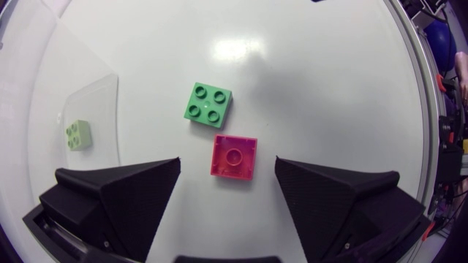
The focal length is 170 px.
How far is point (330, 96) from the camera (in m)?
0.14
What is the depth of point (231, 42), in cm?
15.8
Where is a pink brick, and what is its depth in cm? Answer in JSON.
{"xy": [234, 155], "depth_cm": 12.4}
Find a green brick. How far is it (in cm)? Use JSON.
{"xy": [208, 104], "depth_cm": 13.1}
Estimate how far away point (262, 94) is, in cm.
14.8
